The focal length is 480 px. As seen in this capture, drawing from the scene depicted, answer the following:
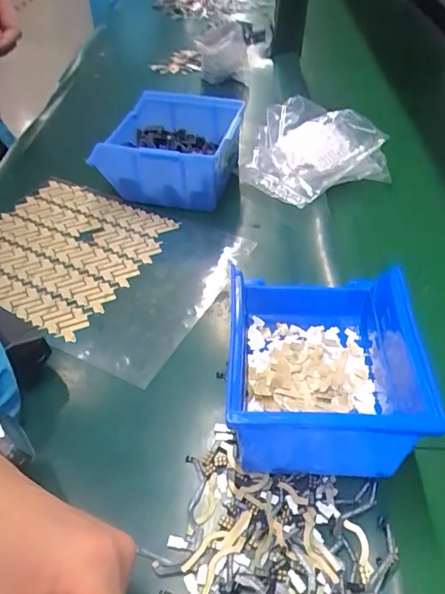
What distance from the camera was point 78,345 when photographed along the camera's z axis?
360 millimetres

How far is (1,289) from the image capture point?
402 mm

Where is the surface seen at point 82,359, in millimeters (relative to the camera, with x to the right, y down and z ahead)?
(-103, 46, 348)

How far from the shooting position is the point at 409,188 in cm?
57.7

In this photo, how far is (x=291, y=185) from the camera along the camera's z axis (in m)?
0.476

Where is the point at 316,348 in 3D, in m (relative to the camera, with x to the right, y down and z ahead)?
(0.068, 0.037, 0.343)

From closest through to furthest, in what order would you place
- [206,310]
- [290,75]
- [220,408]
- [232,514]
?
[232,514], [220,408], [206,310], [290,75]

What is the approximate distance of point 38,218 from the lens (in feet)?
1.539

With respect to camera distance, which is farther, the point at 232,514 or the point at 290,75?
the point at 290,75

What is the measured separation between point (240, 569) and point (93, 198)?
374mm

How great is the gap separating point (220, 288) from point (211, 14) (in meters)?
0.759

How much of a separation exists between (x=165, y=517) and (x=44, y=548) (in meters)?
0.092

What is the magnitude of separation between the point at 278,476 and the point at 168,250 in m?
0.233

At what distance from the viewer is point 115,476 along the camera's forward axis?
29.3 centimetres

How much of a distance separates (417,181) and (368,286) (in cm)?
29.2

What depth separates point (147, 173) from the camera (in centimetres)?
45.2

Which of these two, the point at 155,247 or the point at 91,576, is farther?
the point at 155,247

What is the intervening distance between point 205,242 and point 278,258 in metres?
0.071

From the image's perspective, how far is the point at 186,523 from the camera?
26.4 cm

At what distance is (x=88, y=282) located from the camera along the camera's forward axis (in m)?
0.404

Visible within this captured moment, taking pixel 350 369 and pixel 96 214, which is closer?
pixel 350 369

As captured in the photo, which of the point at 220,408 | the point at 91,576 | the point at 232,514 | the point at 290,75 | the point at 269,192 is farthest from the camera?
the point at 290,75

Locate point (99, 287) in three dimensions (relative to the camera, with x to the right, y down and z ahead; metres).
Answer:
(-0.103, -0.008, 0.399)
